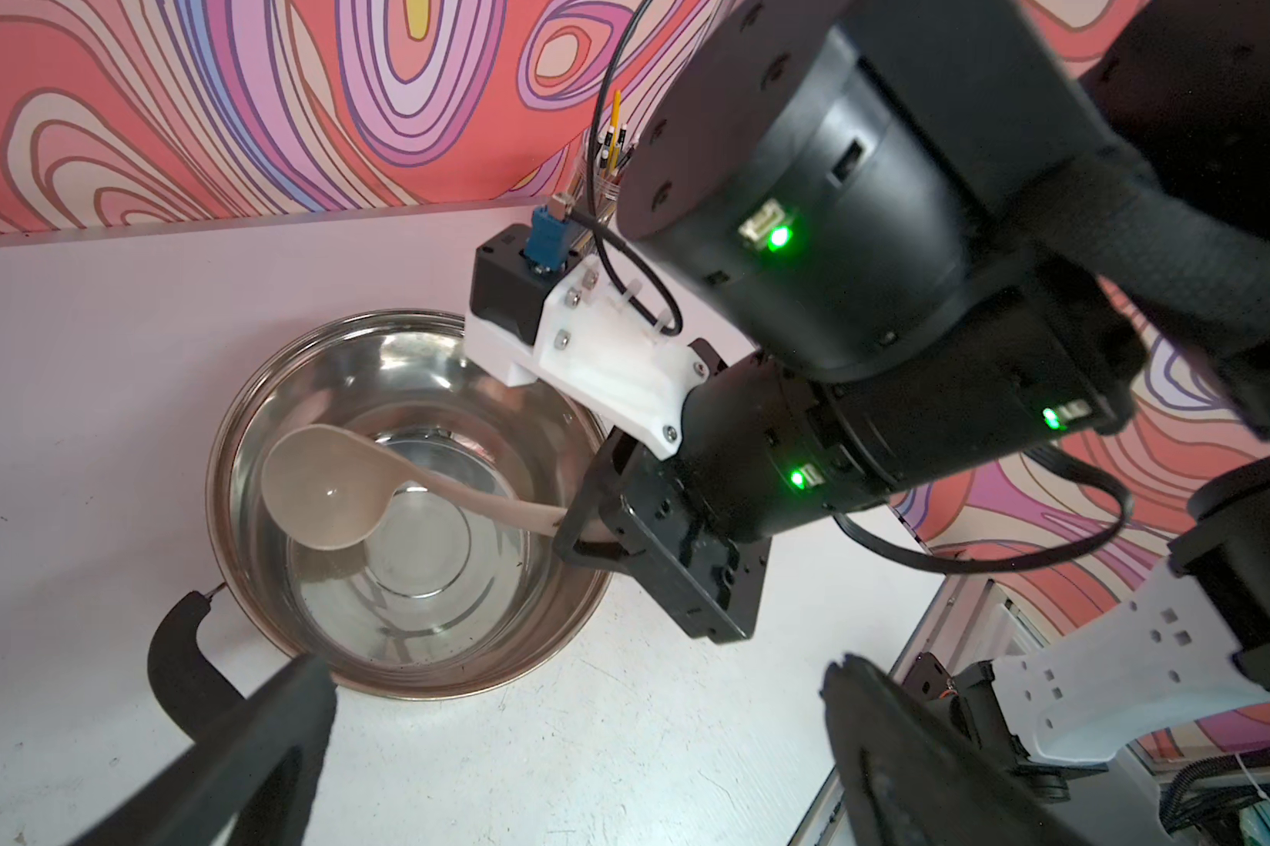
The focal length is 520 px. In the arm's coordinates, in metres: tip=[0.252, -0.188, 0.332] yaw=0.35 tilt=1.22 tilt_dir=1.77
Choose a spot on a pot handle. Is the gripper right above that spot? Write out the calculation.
Pot handle: at (183, 660)
Where the gripper would land: (382, 823)
Gap right in the image: about -0.111 m
Gap up in the image: about 0.046 m
Image right, in the arm's axes = (cos(yaw), sin(yaw)) = (cos(0.35), sin(0.35)) = (0.939, 0.343)
Image up, in the arm's axes = (-sin(yaw), cos(yaw)) = (-0.343, 0.939)
Move = gap right * image right + gap up * image up = -0.111 * (0.939, 0.343) + 0.046 * (-0.343, 0.939) = (-0.120, 0.005) m
Target = tip + move = (0.252, -0.188) + (-0.120, 0.005) = (0.132, -0.183) m
Distance to move = sqrt((-0.120)^2 + 0.005^2) = 0.120 m
Lined up (within 0.02 m)? 0.120 >= 0.02, so no
